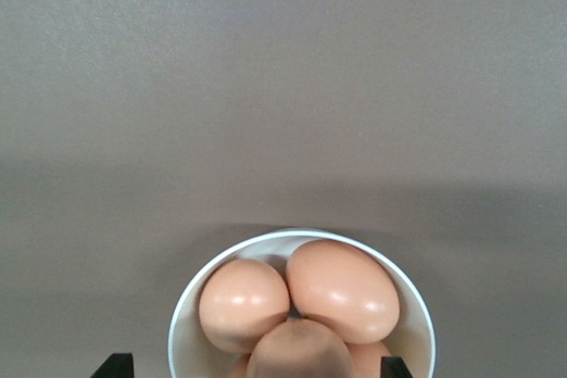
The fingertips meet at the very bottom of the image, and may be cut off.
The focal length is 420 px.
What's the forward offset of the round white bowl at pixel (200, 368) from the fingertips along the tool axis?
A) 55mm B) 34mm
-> B
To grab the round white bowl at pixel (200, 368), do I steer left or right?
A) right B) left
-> B
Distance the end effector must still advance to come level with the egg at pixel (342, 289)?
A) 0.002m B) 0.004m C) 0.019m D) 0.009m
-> C
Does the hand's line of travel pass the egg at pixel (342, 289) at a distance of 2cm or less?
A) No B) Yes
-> A
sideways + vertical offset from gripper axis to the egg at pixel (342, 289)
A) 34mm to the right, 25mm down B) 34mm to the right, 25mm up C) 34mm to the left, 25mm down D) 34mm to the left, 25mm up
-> B
